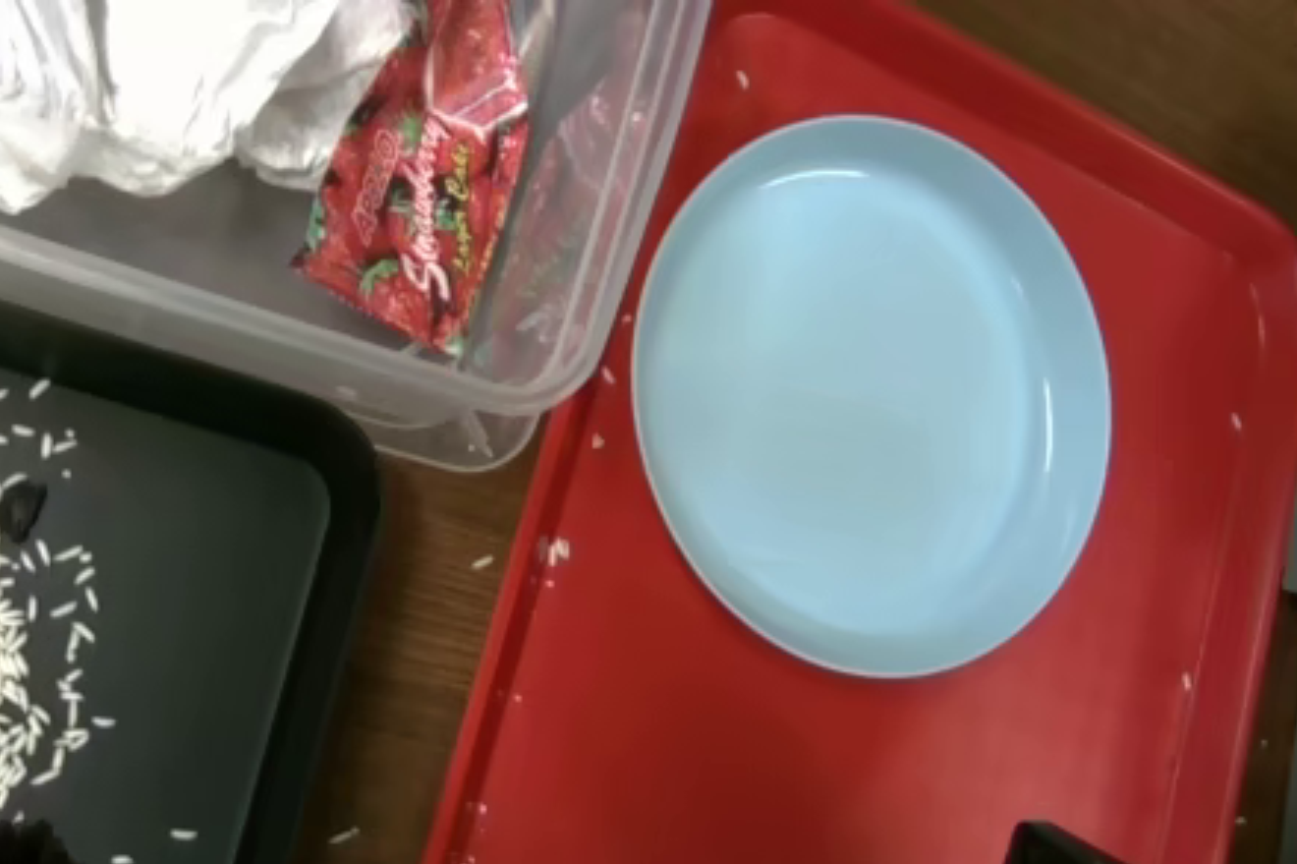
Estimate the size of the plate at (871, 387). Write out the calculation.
Physical span ≈ 18.6 cm
Edges: (872, 119), (872, 673)
Span in pixels = 673 − 119 = 554 px
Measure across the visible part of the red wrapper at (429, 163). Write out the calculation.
Physical span ≈ 5.1 cm
Edges: (343, 136), (511, 189)
Span in pixels = √((511 − 343)² + (189 − 136)²) = 176 px
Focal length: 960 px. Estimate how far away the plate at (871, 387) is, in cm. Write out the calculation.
Depth = focal length × physical span ÷ span in pixels = 960 × 18.6 ÷ 554 = 32.2 cm
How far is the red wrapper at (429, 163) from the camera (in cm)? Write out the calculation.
Depth = focal length × physical span ÷ span in pixels = 960 × 5.1 ÷ 176 = 27.8 cm
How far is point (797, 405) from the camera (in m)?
0.32
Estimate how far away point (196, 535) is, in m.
0.27
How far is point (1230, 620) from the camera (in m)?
0.37
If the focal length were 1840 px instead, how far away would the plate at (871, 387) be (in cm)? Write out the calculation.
Depth = focal length × physical span ÷ span in pixels = 1840 × 18.6 ÷ 554 = 61.8 cm
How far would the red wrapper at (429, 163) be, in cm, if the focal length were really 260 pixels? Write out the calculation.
Depth = focal length × physical span ÷ span in pixels = 260 × 5.1 ÷ 176 = 7.5 cm
